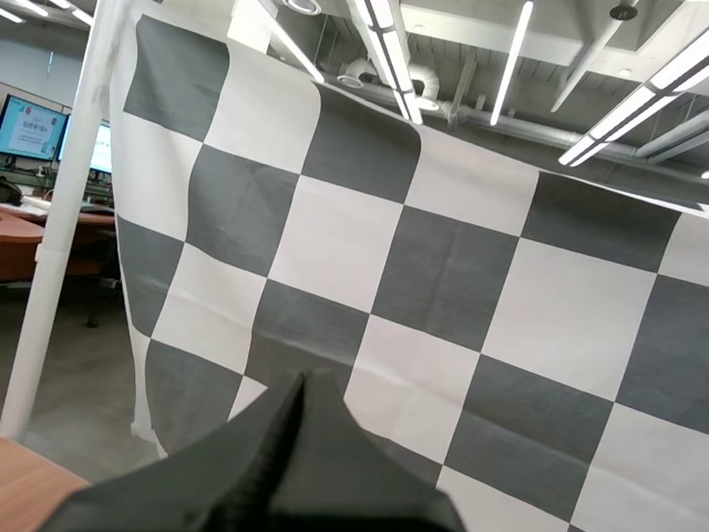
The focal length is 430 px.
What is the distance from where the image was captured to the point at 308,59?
4.932 metres

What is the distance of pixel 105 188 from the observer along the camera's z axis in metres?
3.177

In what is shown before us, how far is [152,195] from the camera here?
0.657 m

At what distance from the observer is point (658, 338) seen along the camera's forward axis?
1.591 feet

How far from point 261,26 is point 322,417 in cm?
416.7

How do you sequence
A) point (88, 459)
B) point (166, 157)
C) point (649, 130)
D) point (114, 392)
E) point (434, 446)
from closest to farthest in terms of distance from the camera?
point (434, 446) → point (166, 157) → point (88, 459) → point (114, 392) → point (649, 130)

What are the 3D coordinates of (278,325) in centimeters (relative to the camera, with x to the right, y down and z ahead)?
(-11.3, 7.9, 61.9)

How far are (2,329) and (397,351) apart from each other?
2703mm

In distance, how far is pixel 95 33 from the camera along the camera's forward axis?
0.639 meters

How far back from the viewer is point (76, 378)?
213.3 centimetres

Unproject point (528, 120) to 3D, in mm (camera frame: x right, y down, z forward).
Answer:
(2058, -1799, 5111)

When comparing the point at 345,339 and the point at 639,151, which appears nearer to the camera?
the point at 345,339

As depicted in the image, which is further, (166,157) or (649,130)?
(649,130)

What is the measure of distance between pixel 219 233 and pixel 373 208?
9.14 inches

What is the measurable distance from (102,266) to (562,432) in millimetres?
3341

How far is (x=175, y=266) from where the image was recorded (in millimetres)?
656

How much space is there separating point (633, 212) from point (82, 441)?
6.613 feet

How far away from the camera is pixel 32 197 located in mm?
2974

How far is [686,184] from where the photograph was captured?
4998 mm

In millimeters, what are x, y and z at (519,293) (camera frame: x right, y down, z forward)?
(203, 29, 537)

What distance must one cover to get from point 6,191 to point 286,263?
3.086 meters

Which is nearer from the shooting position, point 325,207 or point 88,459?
point 325,207

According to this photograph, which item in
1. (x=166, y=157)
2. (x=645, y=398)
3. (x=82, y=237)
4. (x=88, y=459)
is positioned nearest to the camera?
(x=645, y=398)
